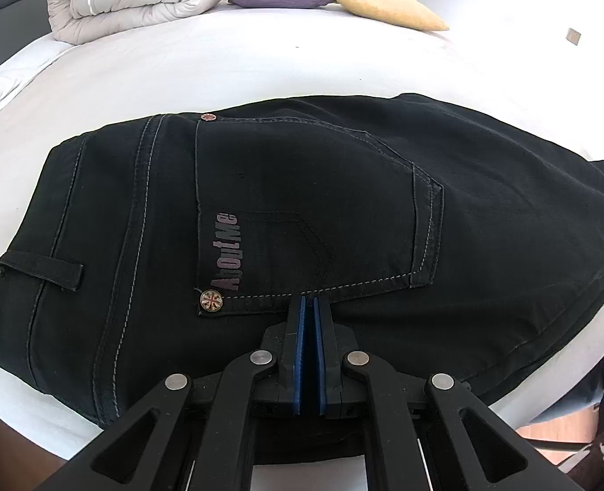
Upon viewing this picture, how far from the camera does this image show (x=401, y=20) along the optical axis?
682mm

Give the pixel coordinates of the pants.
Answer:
(316, 196)

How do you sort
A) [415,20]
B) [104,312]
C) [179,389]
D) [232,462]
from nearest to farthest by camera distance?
1. [232,462]
2. [179,389]
3. [104,312]
4. [415,20]

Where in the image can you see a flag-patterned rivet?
(211, 302)

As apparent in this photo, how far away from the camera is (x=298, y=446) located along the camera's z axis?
98mm

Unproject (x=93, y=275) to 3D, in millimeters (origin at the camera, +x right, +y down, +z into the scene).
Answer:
(-108, 16, 112)

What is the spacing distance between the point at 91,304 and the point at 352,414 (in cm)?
12.7

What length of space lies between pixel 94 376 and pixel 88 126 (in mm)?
330

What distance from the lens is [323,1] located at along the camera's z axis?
0.722m

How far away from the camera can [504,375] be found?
0.369 ft

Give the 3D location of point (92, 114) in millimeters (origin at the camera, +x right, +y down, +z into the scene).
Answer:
(-302, -181, 276)

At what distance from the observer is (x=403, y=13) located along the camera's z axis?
0.664 meters

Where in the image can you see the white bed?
(236,68)

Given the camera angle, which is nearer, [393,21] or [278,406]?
[278,406]

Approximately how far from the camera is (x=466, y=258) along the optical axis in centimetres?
13.1

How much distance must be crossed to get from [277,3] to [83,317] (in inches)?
42.98

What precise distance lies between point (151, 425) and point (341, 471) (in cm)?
9.5

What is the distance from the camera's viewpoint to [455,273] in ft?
0.422

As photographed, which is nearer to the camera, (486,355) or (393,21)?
(486,355)

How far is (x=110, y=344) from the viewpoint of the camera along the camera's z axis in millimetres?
102
